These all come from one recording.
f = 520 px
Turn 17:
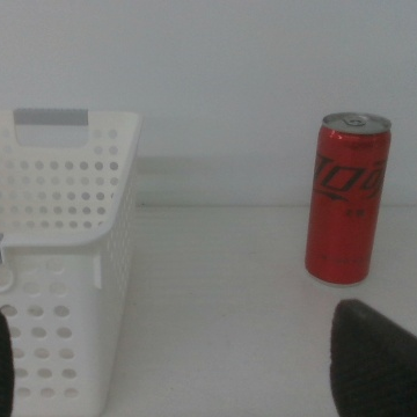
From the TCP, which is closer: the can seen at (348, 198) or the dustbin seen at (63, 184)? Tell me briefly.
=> the can
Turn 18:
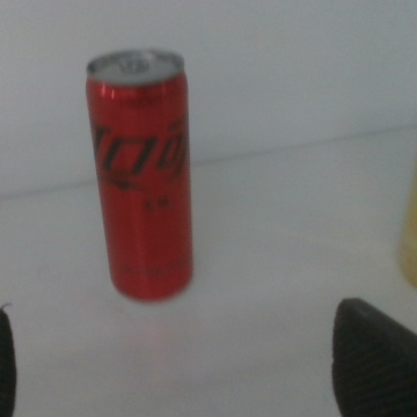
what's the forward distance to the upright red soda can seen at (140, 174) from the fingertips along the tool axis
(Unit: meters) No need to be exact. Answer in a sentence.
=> It's 0.17 m.
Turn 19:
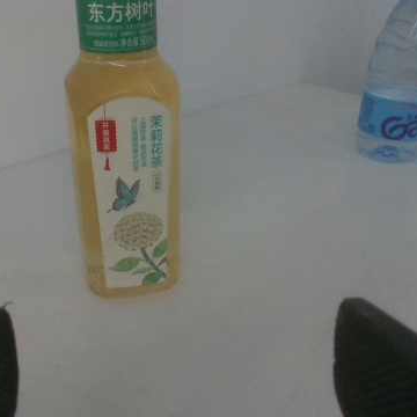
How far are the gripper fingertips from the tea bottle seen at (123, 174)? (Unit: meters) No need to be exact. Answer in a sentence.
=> Distance is 0.17 m.
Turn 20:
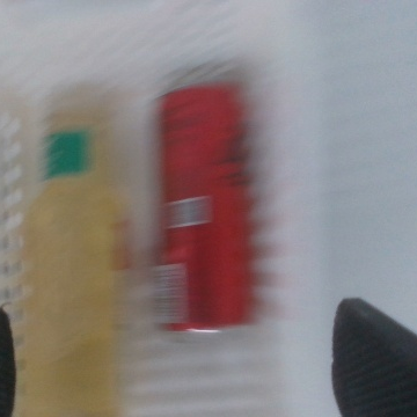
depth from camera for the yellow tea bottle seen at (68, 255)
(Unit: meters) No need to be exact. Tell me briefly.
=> 0.31 m, roughly.
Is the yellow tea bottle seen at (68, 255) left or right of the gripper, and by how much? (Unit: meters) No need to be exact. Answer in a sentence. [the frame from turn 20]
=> My estimate is 0.06 m to the left.
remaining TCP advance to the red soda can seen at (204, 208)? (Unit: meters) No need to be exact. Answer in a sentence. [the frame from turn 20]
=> I'd say 0.18 m.
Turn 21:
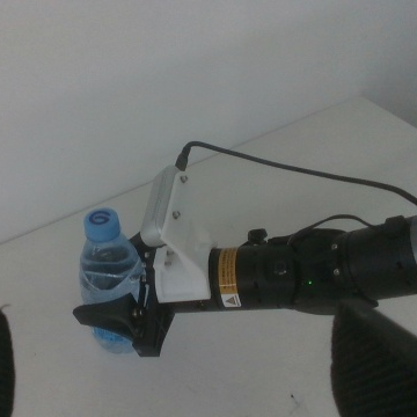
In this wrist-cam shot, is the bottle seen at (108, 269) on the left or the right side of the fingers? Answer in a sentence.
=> Pretty sure it's left.
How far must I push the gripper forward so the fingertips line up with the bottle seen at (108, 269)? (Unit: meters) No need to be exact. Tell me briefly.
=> Roughly 0.32 m.
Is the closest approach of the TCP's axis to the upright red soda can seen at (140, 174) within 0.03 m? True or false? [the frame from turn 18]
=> True
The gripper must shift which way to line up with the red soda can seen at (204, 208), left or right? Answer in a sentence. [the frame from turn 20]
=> I'd say right.
